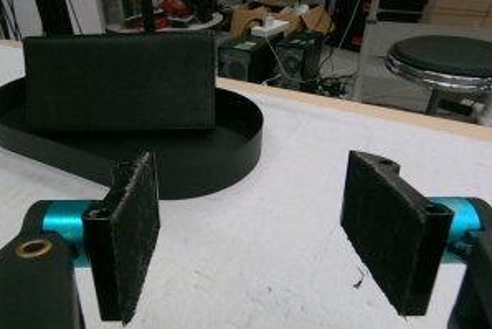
- How wide does the wallet at [113, 81] measure? Measure in cm. Return JSON.
- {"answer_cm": 9.1}
- If I'm looking through this camera, how far away is the wallet at [113, 81]? Measure in cm. Return JSON.
- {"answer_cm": 34.3}
- What is the true length of the wallet at [113, 81], not its size in pixels? Measure in cm. Return JSON.
- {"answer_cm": 18.3}
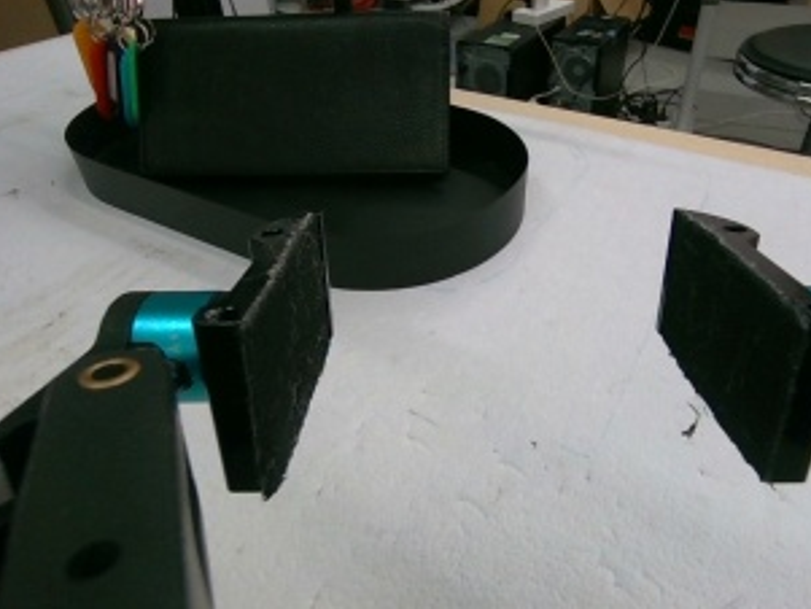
- If I'm looking through this camera, how far away is the wallet at [284, 95]? Measure in cm. Return JSON.
- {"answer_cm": 34.0}
